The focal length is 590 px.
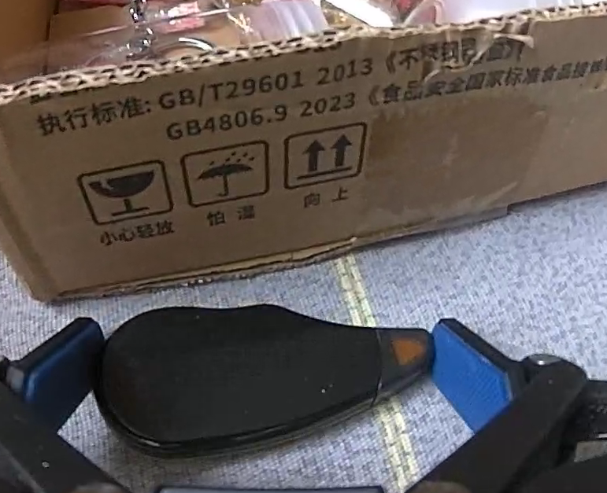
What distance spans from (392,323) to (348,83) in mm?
74

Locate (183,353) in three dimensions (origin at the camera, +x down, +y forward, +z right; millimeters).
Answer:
(27, 143, -30)

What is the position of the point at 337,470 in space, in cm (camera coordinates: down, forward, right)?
(5.7, 14.2, 0.9)

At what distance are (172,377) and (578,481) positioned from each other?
102 millimetres

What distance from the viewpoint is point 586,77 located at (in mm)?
144

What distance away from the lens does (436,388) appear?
0.155 metres

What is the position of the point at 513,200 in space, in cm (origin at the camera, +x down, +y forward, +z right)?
(-1.4, 18.3, 6.9)

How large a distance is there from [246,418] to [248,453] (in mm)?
14

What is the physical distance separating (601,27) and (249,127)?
0.093 metres

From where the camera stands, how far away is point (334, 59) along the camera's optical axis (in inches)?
4.62

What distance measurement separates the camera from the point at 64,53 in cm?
20.0

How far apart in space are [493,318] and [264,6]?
11.1 centimetres

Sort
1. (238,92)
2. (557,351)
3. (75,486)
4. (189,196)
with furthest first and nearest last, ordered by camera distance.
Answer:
(557,351)
(189,196)
(238,92)
(75,486)

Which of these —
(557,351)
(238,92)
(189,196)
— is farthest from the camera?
(557,351)

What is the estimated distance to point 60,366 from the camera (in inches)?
4.62

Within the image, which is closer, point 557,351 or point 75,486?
point 75,486

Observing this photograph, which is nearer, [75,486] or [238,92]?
[75,486]

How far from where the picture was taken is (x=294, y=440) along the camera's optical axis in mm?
145

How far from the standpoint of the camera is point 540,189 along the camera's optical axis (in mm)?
182

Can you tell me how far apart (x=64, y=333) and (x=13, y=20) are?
10.6 cm

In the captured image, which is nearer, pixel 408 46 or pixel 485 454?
pixel 485 454

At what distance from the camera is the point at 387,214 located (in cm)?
16.8

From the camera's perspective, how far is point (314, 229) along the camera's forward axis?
6.48 inches
